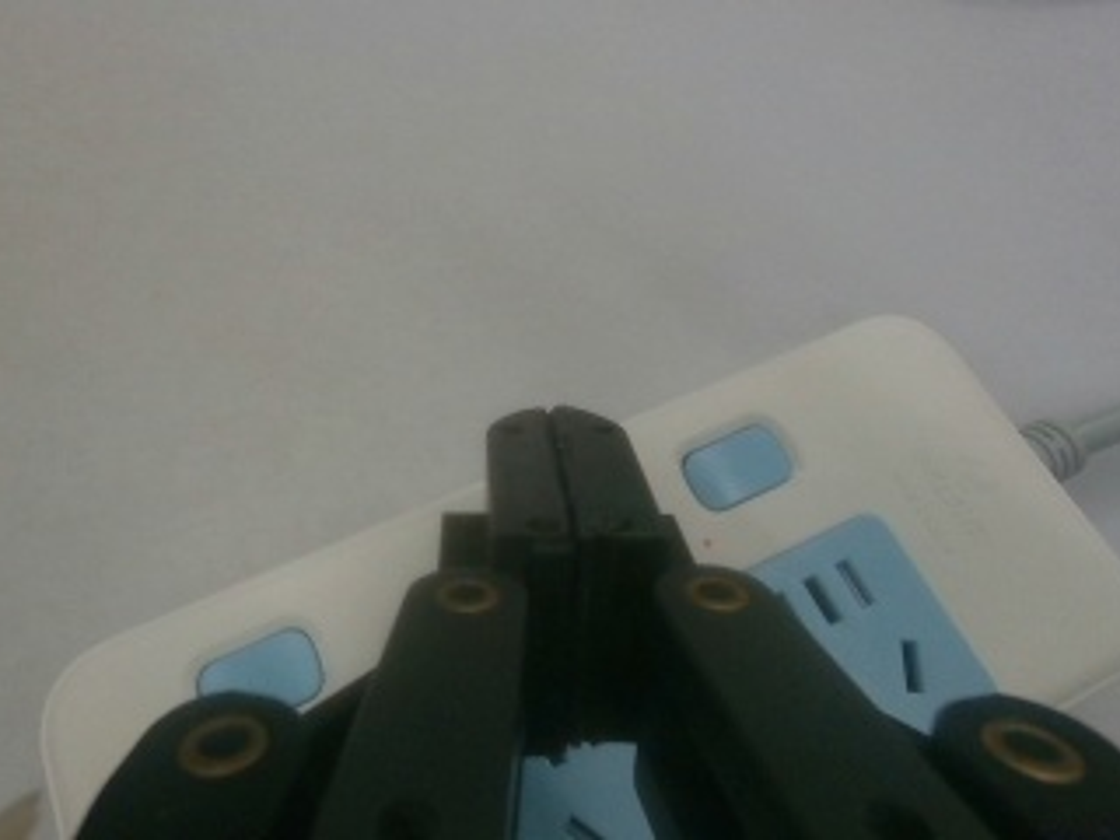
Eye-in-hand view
Edge to edge, the blue button at <736, 463> spans 1.1 centimeters.
The distance between the lens and the white power strip at <852, 446> is 13.1 centimeters.
